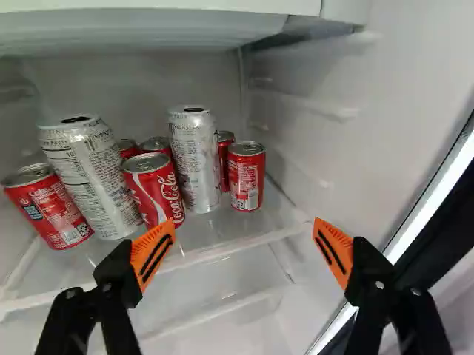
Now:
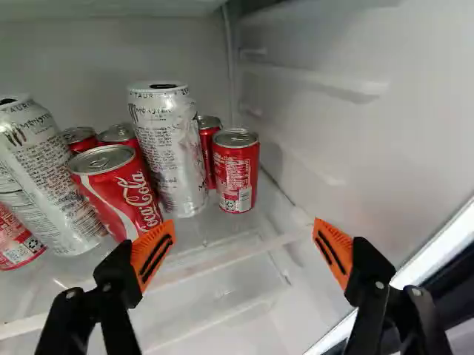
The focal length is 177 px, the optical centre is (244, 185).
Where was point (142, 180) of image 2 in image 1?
[174, 179]
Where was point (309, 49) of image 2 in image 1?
[304, 82]
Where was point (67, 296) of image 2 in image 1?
on the gripper
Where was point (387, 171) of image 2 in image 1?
[361, 173]
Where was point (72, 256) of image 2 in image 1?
[113, 239]
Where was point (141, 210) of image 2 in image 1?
[171, 203]
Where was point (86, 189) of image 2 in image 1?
[135, 184]
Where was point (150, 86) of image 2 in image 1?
[184, 110]
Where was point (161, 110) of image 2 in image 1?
[192, 127]
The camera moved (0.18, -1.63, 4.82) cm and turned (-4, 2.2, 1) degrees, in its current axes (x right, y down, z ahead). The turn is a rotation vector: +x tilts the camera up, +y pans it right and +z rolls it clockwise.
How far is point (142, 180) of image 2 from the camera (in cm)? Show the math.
Match in image 1: (174, 179)
Lens distortion: small
Corrected for the turn = (174, 179) rotated by (4, -2.2, -1) degrees = (165, 168)
Shift in x = 165 - 142 = 23 px
Pixels from centre = 165 - 244 = -79 px
Depth = (focal length * move right - pixels from centre * move ahead) / shift = (177 * 0.18 - (-79) * 4.82) / 23 = (31.86 - (-380.78)) / 23 = 412.64 / 23 = 17.9 cm
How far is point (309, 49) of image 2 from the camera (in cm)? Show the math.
Match in image 1: (304, 82)
Lens distortion: small
Corrected for the turn = (304, 82) rotated by (4, -2.2, -1) degrees = (297, 65)
Shift in y = 65 - 49 = 16 px
Pixels from centre = 65 - 185 = -120 px
Depth = (focal length * move down - pixels from centre * move ahead) / shift = (177 * (-1.63) - (-120) * 4.82) / 16 = (-288.51 - (-578.4)) / 16 = 289.89 / 16 = 18.1 cm
